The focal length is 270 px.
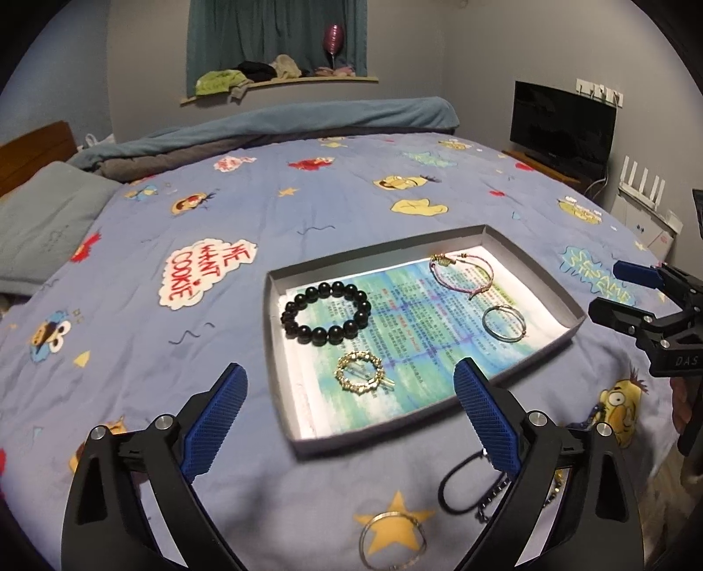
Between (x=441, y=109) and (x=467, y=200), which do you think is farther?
(x=441, y=109)

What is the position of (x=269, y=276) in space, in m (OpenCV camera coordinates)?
(-0.088, -0.014, 0.284)

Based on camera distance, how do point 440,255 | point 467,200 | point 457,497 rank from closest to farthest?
point 457,497 → point 440,255 → point 467,200

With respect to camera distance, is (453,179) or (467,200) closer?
(467,200)

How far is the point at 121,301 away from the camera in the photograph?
0.286 metres

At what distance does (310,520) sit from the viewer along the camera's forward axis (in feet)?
0.422

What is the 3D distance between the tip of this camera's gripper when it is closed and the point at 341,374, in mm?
94

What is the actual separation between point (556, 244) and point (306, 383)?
44.1 cm

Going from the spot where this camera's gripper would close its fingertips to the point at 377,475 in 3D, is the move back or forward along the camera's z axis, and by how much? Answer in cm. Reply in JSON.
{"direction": "forward", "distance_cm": 2.3}

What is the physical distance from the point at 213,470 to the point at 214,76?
2355 mm

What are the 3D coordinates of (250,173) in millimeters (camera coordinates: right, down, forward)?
(-278, -320, 659)

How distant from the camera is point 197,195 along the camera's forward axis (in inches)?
22.35

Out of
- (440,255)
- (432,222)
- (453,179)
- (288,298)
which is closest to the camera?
(288,298)

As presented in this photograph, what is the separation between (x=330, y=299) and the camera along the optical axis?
29.3 cm

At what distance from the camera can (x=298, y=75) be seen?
1.706 meters

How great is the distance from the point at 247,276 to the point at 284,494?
257mm

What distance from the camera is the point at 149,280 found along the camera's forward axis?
0.321 metres

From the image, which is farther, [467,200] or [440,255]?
[467,200]

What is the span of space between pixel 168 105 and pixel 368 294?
7.590 ft

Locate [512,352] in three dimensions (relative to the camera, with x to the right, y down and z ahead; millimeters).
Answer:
(154, 60, 220)

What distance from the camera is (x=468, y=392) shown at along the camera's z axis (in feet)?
0.309

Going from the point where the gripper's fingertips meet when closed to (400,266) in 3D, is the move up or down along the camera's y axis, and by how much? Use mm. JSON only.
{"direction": "up", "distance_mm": 64}

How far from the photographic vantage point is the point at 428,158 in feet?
2.342

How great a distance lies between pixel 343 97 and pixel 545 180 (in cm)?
189.0

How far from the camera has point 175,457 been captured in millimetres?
52

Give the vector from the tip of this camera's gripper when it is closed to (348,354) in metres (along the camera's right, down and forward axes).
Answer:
(-0.002, 0.021, 0.101)

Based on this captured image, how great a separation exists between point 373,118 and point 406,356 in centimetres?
110.4
